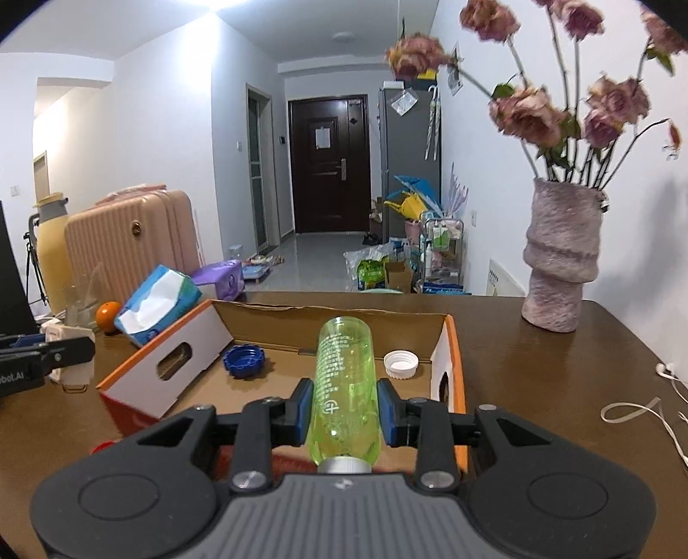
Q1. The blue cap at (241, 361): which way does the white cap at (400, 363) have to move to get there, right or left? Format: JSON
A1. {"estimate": "left"}

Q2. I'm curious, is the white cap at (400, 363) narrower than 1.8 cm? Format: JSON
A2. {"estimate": false}

